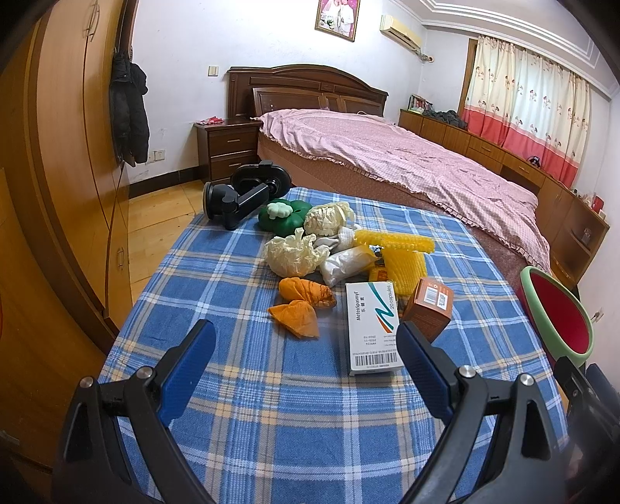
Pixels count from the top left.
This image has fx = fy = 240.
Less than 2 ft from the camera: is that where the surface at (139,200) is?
No
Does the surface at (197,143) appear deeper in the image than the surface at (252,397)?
Yes
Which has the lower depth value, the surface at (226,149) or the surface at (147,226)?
Looking at the surface at (226,149) and the surface at (147,226), what sits nearer the lens is the surface at (147,226).
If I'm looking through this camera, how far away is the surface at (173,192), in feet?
The estimated depth of the surface at (173,192) from the camera is 5.4 ft.
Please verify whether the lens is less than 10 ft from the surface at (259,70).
Yes
